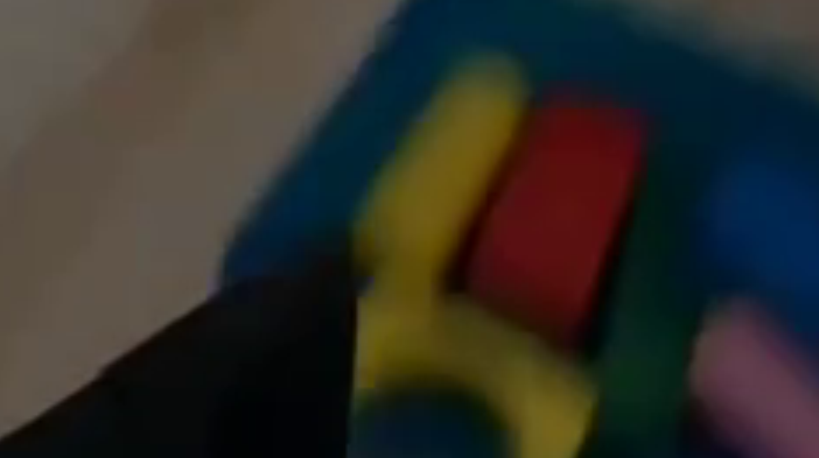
[request] Can you confirm whether the red block near <551, 222> is narrower than 0.069 meters? (yes/no)
[reply] yes
[request] Say right or left: which way should the red block near <551, 222> move to be centred horizontally in this photo?
[reply] left
